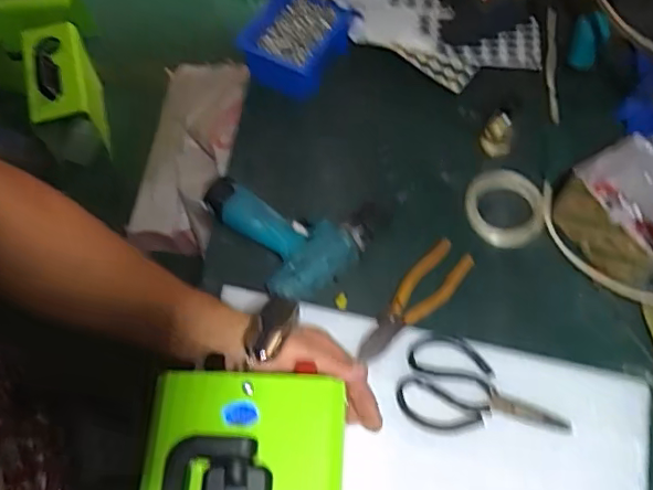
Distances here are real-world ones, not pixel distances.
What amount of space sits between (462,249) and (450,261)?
25 mm

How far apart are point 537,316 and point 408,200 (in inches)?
8.40

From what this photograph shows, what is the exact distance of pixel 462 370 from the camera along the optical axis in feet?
2.324

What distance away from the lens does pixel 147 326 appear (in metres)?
0.480

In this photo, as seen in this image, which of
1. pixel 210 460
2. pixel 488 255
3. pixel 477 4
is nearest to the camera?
pixel 210 460

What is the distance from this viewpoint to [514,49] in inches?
37.74

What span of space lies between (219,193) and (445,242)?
294 mm

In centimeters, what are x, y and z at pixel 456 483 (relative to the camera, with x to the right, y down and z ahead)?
(14.0, 25.7, 66.3)

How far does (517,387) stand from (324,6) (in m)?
0.622

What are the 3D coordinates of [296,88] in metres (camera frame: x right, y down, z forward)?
(-0.043, -0.222, 0.881)

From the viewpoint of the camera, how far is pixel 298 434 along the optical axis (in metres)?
0.419

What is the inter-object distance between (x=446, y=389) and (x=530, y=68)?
0.524 m

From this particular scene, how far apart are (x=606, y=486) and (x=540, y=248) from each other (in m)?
0.287

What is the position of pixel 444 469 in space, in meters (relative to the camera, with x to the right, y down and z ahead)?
(0.128, 0.244, 0.670)

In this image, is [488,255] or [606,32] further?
[606,32]

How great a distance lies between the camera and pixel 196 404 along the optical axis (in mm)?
427

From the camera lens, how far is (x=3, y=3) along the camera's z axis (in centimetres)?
160.8

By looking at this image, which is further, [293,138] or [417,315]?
[293,138]

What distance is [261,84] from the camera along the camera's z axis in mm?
877

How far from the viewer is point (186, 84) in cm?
160.4

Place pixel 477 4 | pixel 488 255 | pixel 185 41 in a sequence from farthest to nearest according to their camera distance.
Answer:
1. pixel 185 41
2. pixel 477 4
3. pixel 488 255

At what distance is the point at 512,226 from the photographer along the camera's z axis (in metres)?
0.809

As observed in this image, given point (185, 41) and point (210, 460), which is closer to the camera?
point (210, 460)
